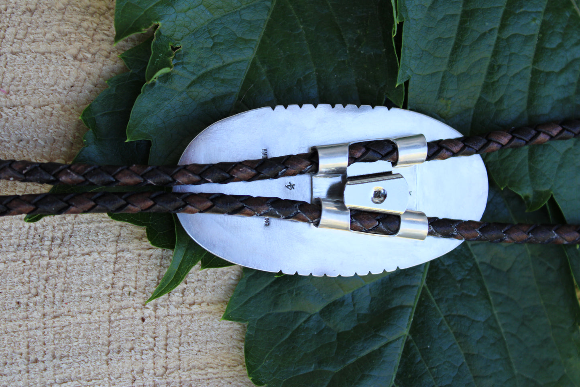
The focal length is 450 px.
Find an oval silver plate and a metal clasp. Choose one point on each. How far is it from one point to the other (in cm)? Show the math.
Oval silver plate: pixel (308, 239), depth ≈ 11.2 cm
Metal clasp: pixel (367, 186), depth ≈ 11.0 cm
Difference across the image ≈ 1.9 cm
Depth difference = 11.2 - 11.0 = 0.2 cm
Total distance = √(difference across the image² + depth difference²) = √(1.9² + 0.2²) = 1.9 cm
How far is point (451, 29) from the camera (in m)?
0.117
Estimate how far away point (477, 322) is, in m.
0.127
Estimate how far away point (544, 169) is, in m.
0.124
